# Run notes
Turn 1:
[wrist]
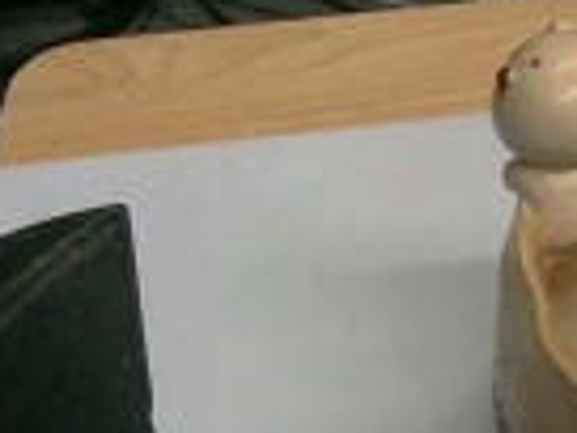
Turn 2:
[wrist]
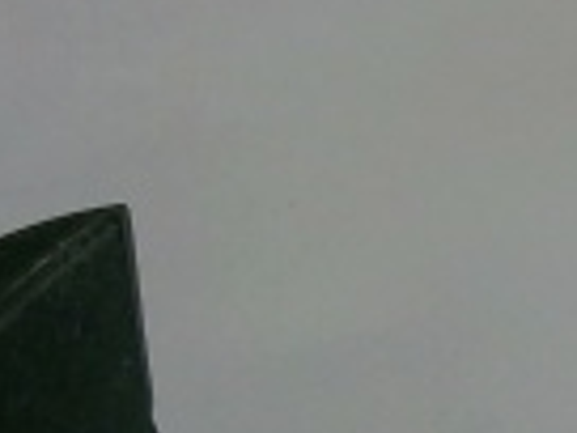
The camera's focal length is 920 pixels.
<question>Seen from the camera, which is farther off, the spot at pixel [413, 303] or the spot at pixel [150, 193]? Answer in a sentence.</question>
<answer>Between the spot at pixel [413, 303] and the spot at pixel [150, 193], the greater distance from the camera belongs to the spot at pixel [150, 193].</answer>
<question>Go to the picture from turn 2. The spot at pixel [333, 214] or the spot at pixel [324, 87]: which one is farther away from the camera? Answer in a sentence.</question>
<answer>Of the spot at pixel [333, 214] and the spot at pixel [324, 87], the one sitting further away is the spot at pixel [324, 87].</answer>
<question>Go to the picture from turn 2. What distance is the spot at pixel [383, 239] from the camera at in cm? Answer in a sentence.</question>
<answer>The distance between the camera and the spot at pixel [383, 239] comes out to 24.2 centimeters.</answer>
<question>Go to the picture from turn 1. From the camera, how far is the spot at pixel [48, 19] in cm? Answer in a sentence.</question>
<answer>The depth of the spot at pixel [48, 19] is 146.5 centimeters.</answer>
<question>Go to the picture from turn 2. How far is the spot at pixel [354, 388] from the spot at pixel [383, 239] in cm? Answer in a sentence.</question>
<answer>The 3D distance between the spot at pixel [354, 388] and the spot at pixel [383, 239] comes to 4.9 centimeters.</answer>
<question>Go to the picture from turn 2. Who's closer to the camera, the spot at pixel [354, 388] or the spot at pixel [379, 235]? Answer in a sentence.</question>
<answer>When the spot at pixel [354, 388] and the spot at pixel [379, 235] are compared by distance to the camera, the closer is the spot at pixel [354, 388].</answer>
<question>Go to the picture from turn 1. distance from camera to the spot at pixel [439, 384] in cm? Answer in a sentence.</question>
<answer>Measured from the camera, the spot at pixel [439, 384] is 23.2 centimeters away.</answer>
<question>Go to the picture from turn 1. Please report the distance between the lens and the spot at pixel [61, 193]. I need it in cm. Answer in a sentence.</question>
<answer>Looking through the camera, the spot at pixel [61, 193] is about 30.6 centimeters away.</answer>
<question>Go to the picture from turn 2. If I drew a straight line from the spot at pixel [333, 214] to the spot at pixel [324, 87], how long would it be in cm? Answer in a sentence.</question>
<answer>The distance from the spot at pixel [333, 214] to the spot at pixel [324, 87] is 6.2 centimeters.</answer>
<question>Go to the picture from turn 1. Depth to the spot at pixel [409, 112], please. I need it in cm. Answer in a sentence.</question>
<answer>The distance from the camera to the spot at pixel [409, 112] is 34.0 centimeters.</answer>
